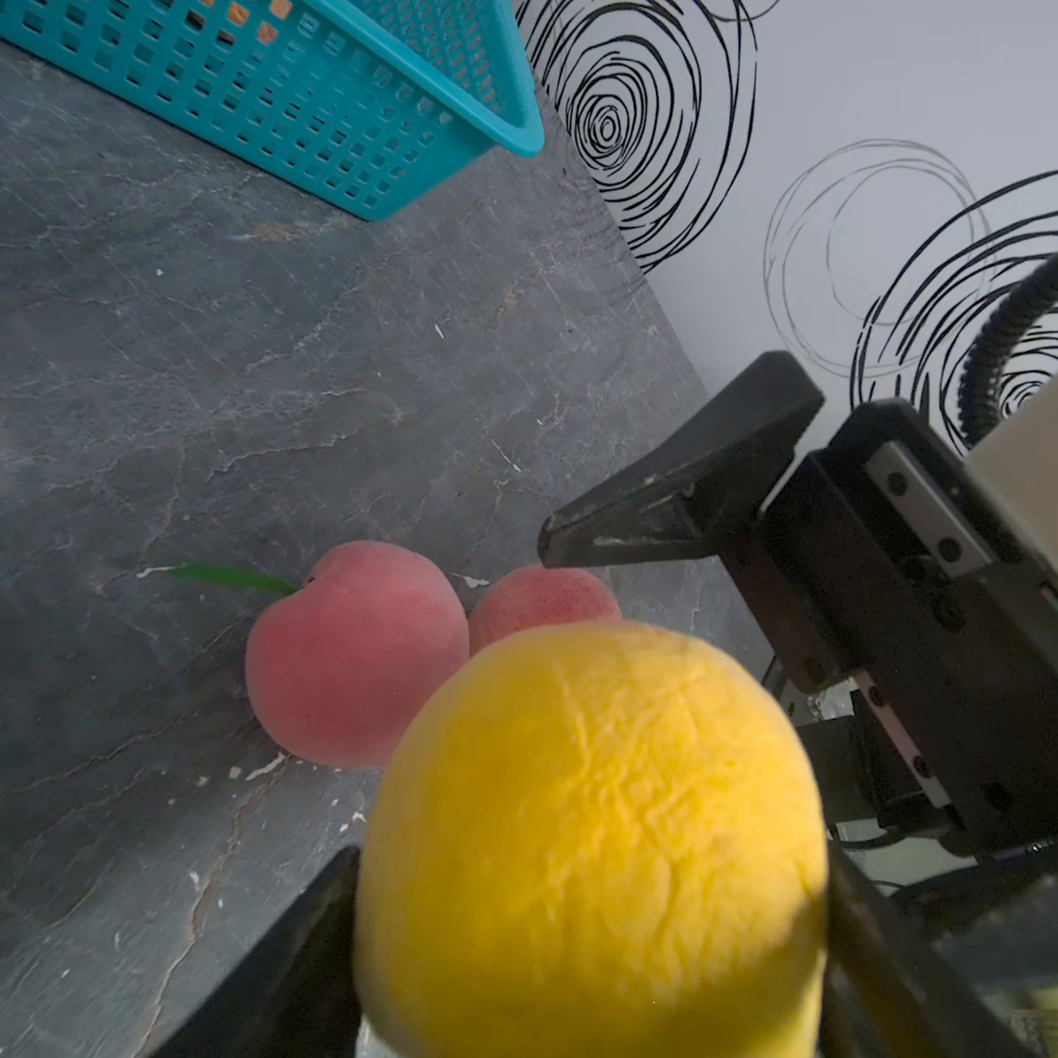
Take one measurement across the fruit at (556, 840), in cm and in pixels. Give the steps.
True span ≈ 5.7 cm
Edges: (366, 840), (824, 840)
Span in pixels = 824 - 366 = 458 px
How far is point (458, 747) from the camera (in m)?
0.076
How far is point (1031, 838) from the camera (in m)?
0.129
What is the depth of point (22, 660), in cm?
17.4
